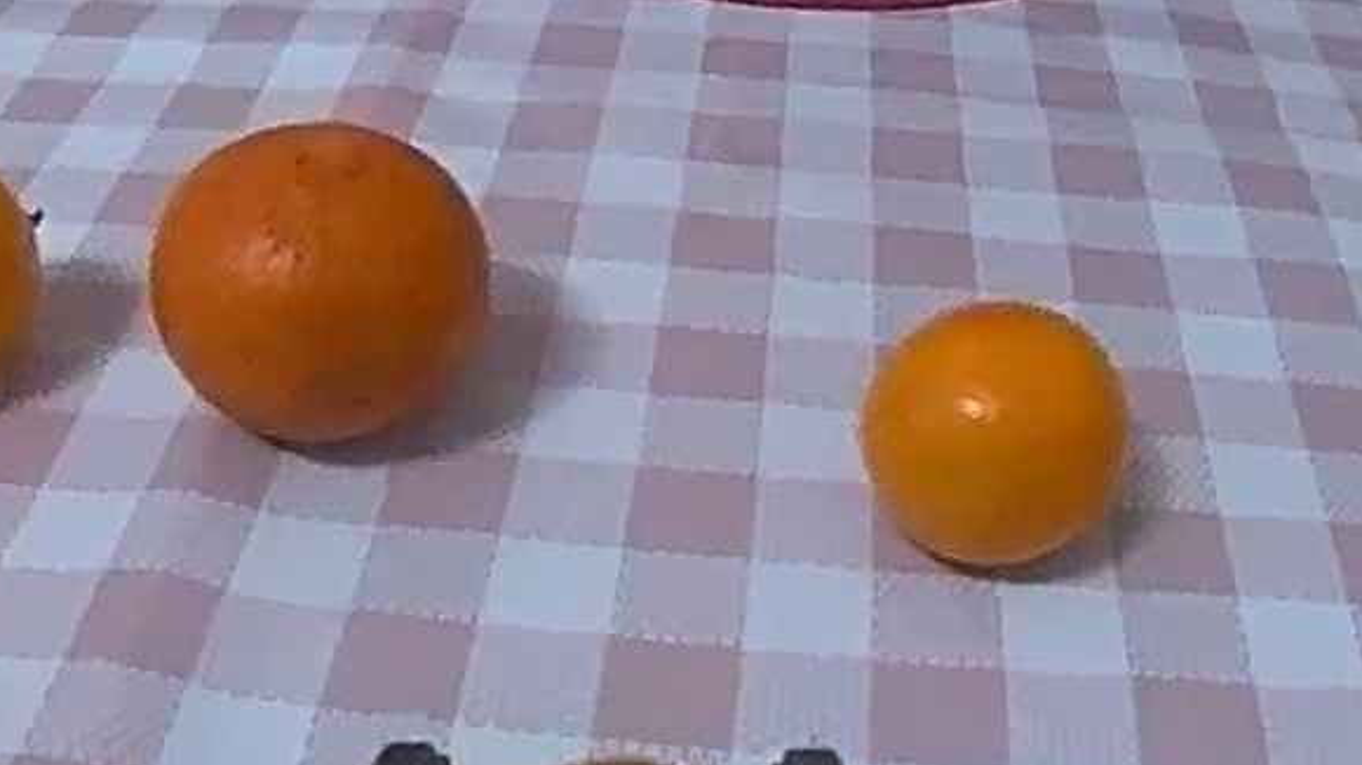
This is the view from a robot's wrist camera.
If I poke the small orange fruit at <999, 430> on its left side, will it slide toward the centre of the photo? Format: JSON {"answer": "no"}
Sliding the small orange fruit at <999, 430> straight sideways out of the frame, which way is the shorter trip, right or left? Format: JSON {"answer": "right"}
